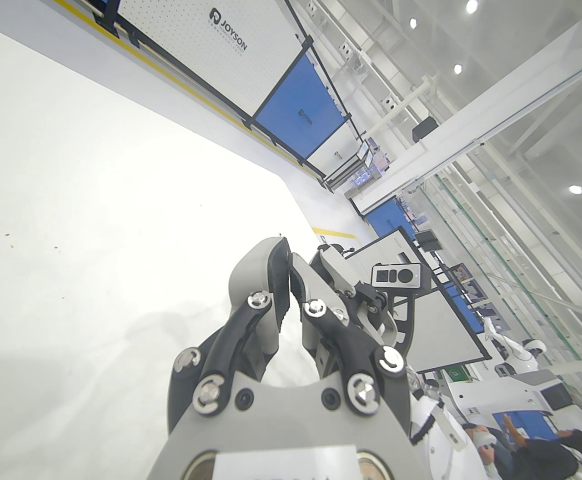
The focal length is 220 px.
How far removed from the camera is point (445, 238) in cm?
402.3

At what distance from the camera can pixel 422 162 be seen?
10.149 feet

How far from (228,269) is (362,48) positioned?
5807 mm

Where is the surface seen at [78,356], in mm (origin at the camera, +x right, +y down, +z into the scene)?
(-171, 84, 164)

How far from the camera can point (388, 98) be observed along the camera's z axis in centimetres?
379.5

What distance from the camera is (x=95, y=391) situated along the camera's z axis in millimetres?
160

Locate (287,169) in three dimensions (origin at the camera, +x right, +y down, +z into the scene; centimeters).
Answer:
(1.9, -107.4, 263.2)

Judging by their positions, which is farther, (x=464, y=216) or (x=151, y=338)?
(x=464, y=216)

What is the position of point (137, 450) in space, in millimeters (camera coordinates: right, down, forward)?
(-120, 158, 159)

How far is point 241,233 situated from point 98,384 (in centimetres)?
29.5

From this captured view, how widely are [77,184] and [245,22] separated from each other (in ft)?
7.105

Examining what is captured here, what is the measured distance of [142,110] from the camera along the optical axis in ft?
1.212

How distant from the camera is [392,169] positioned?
341.3 cm

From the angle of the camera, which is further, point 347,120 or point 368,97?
point 368,97

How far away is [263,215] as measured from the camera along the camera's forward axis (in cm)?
51.3

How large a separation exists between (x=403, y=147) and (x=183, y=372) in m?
4.853

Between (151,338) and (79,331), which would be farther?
(151,338)

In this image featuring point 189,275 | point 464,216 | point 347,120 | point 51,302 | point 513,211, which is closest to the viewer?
point 51,302

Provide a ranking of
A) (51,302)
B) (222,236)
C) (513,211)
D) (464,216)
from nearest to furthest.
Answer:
(51,302) < (222,236) < (513,211) < (464,216)

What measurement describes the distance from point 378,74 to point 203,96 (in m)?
3.639

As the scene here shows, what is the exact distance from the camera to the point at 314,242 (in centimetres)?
66.8

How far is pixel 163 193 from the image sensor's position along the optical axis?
12.46 inches

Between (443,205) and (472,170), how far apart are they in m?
0.719
